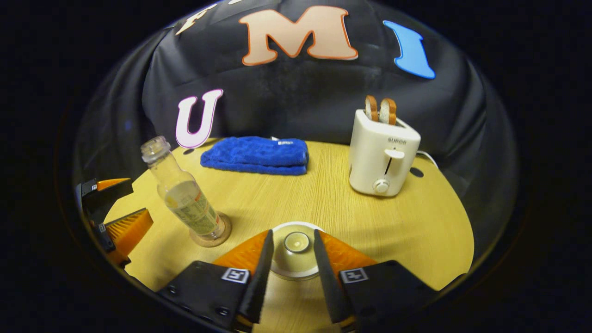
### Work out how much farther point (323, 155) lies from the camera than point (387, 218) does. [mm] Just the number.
228

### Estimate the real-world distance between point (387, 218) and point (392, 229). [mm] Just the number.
32

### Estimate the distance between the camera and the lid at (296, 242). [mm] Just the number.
138

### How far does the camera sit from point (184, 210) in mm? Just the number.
146

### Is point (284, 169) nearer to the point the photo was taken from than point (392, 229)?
no

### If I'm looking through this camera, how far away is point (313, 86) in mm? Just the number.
421

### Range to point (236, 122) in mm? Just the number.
575

